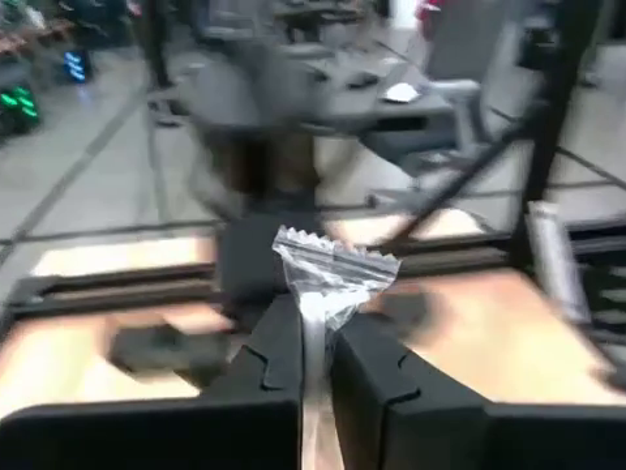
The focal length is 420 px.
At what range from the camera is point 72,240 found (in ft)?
7.70

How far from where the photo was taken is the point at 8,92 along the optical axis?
3918mm

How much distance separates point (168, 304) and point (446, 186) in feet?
1.34

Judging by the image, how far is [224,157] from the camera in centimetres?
23.5

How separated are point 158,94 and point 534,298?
989 mm

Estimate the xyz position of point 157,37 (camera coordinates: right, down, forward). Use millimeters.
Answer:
(-396, -502, 1040)

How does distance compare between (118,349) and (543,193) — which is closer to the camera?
(118,349)

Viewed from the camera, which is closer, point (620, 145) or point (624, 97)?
point (620, 145)

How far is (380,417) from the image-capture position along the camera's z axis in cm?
6.2

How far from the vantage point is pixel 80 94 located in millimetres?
5193

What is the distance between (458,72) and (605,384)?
5.296ft

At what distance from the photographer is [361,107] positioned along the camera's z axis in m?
1.11

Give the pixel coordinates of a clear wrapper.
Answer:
(331,266)

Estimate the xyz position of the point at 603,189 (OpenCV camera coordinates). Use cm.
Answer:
(165.8, -25.8, 256.3)

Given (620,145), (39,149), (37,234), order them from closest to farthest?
(37,234)
(620,145)
(39,149)

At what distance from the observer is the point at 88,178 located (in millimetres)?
3081

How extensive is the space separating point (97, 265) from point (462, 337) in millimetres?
549

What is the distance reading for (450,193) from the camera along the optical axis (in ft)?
1.83
